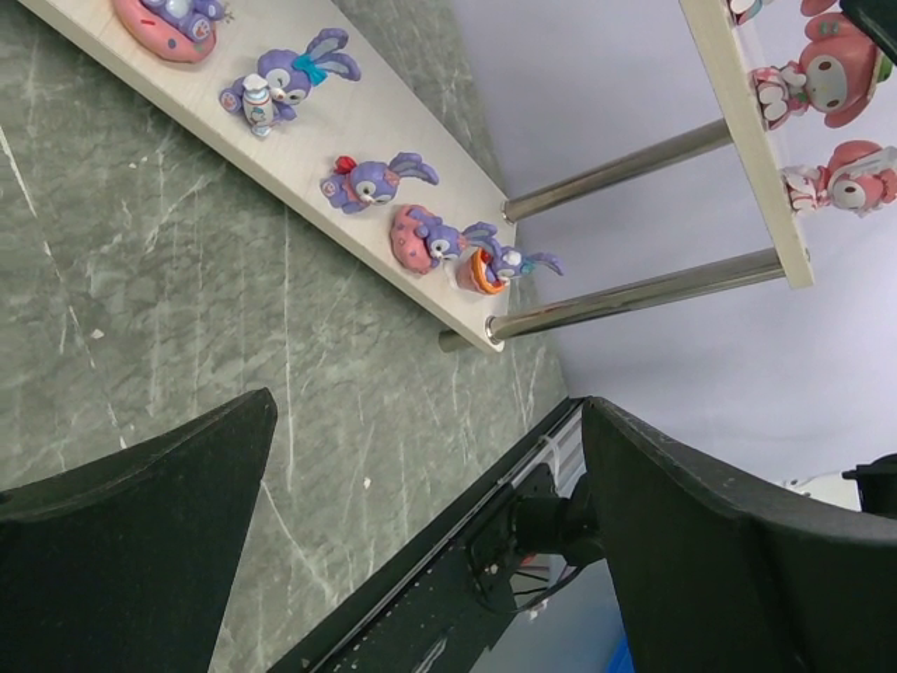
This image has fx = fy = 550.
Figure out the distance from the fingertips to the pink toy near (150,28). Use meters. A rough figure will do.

Distance is 0.30 m.

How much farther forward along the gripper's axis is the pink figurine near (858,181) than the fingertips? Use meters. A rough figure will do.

About 0.21 m.

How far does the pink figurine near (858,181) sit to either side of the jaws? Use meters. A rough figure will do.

Probably 0.26 m right.

